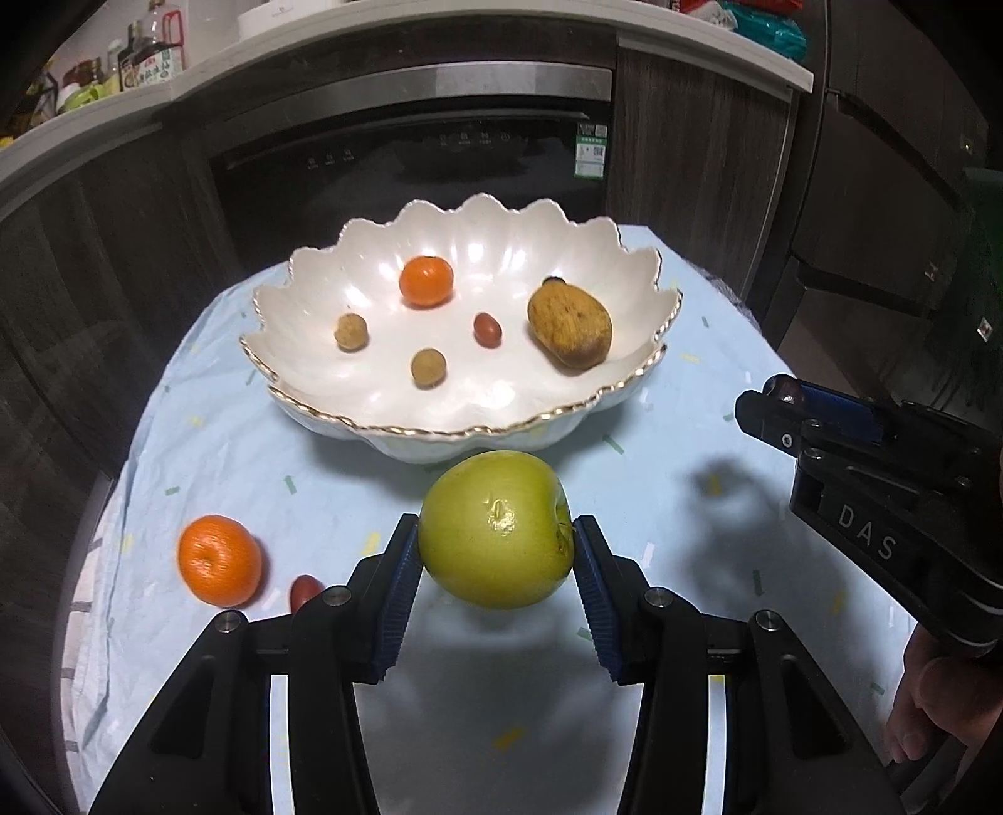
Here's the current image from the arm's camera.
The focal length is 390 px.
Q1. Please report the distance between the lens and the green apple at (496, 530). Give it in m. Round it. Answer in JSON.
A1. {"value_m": 0.09}

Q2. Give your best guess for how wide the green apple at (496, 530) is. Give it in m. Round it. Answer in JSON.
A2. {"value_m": 0.04}

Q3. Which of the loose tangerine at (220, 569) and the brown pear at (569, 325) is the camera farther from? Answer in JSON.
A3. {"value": "brown pear"}

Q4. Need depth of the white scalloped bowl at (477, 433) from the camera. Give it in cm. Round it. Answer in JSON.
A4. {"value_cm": 15}

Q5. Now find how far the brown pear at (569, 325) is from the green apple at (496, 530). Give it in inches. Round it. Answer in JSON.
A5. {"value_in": 7}

